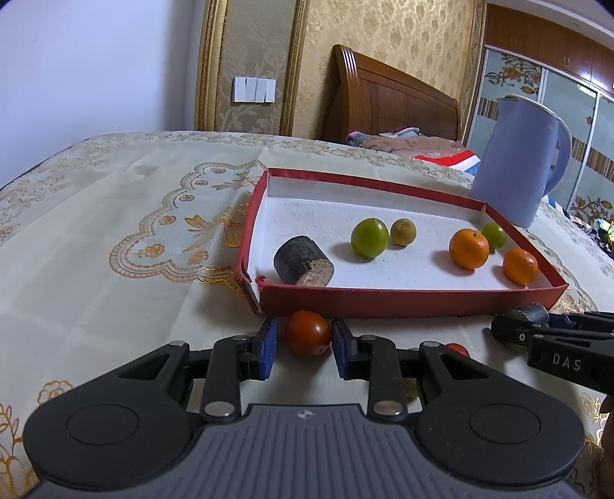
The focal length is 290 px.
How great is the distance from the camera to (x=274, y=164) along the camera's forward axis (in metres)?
0.436

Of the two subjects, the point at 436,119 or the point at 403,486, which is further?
the point at 436,119

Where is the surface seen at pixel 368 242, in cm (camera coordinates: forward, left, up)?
(23.8, -5.4, 1.1)

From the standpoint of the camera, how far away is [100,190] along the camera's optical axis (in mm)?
297

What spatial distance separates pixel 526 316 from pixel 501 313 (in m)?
0.043

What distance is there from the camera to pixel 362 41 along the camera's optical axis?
1.118 m

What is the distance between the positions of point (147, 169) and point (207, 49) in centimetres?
57.3

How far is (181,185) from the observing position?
0.331 meters

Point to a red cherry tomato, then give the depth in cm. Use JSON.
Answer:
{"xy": [307, 331], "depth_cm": 14.1}

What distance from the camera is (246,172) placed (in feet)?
1.269

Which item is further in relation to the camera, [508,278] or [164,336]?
[508,278]

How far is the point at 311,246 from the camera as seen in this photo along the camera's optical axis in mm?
192

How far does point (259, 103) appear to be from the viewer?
0.913 m

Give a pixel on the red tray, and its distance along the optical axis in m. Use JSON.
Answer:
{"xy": [403, 298], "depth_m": 0.173}

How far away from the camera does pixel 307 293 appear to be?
0.162 meters

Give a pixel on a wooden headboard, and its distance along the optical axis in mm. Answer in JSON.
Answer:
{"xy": [384, 96], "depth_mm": 1297}

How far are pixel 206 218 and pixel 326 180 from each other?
14.2cm

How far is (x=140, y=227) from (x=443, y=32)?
248.8 centimetres

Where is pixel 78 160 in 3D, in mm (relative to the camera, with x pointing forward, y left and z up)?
(398, 430, 181)

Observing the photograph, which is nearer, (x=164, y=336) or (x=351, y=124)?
(x=164, y=336)

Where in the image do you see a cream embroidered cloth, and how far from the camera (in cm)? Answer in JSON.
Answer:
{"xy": [115, 200], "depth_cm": 28.1}
